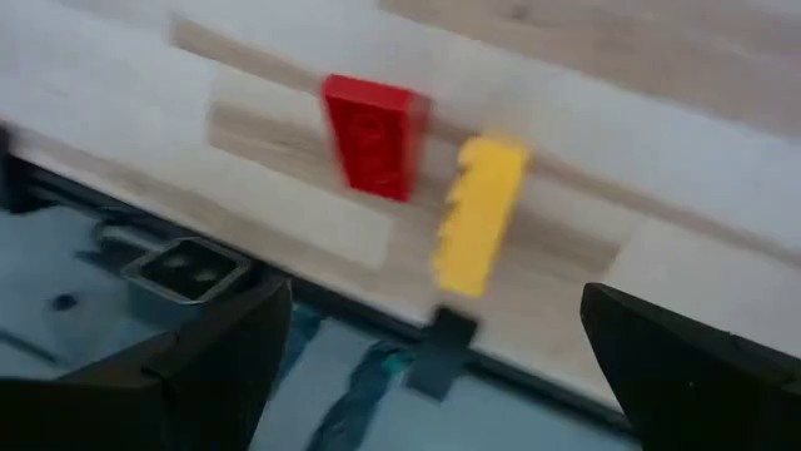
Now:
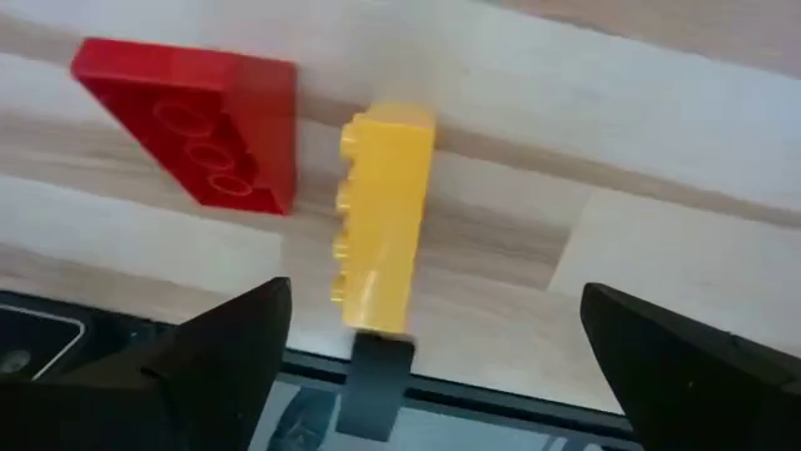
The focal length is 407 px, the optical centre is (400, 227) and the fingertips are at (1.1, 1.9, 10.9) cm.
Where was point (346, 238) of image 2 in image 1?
[453, 226]
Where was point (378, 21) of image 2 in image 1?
[496, 77]
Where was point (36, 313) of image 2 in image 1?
[213, 249]
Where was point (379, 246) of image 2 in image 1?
[473, 236]
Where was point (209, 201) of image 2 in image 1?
[358, 184]
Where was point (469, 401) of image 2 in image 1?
[513, 381]
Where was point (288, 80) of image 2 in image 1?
[426, 108]
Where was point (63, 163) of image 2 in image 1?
[259, 146]
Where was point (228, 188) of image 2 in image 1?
[374, 177]
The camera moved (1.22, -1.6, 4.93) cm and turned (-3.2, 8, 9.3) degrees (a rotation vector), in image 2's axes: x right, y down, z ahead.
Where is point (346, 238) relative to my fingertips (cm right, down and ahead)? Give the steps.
Same point in image 1: (453, 226)
Lens distortion: small
Corrected for the turn = (453, 226) rotated by (3.2, -8, -9.3) degrees = (393, 199)
Shift in x = 393 − 346 = 47 px
Pixels from centre = 393 − 400 = -7 px
Depth = (focal length × move right − pixels from centre × move ahead) / shift = (407 × 1.22 − (-7) × 4.93) / 47 = (496.54 − (-34.51)) / 47 = 531.05 / 47 = 11.3 cm
Right of the camera = (x − centre x) × depth / focal length = (346 − 400) × 11.3 / 407 = -1.5 cm
Down from the camera = (y − centre y) × depth / focal length = (238 − 227) × 11.3 / 407 = 0.3 cm
Offset = (right, down, depth) − fingertips = (-1.5, 0.3, 11.3) − (1.1, 1.9, 10.9) = (-2.6, -1.6, 0.4) cm
Between the fingers? maybe
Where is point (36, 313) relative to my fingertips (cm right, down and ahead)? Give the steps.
Same point in image 1: (213, 249)
Lens distortion: small
Corrected for the turn = (213, 249) rotated by (3.2, -8, -9.3) degrees = (145, 264)
Shift in x = 145 − 36 = 109 px
Pixels from centre = 145 − 400 = -255 px
Depth = (focal length × move right − pixels from centre × move ahead) / shift = (407 × 1.22 − (-255) × 4.93) / 109 = (496.54 − (-1257.15)) / 109 = 1753.69 / 109 = 16.1 cm
Right of the camera ≈ -14.6 cm
Down from the camera ≈ 3.5 cm
Offset = (right, down, depth) − fingertips = (-14.6, 3.5, 16.1) − (1.1, 1.9, 10.9) = (-15.7, 1.6, 5.2) cm
Between the fingers? no
